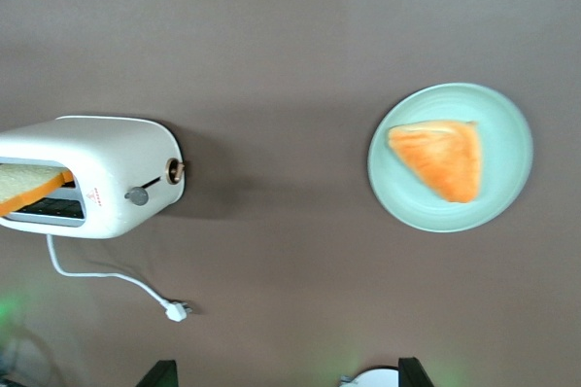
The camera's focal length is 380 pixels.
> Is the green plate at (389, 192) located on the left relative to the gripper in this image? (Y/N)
N
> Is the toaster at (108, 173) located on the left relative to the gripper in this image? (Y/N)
Y
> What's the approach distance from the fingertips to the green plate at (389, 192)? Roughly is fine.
0.39 m
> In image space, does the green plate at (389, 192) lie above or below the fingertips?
above
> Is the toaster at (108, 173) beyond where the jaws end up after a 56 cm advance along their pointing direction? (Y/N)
N
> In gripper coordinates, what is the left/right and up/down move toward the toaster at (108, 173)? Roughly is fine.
left 0.24 m; up 0.08 m
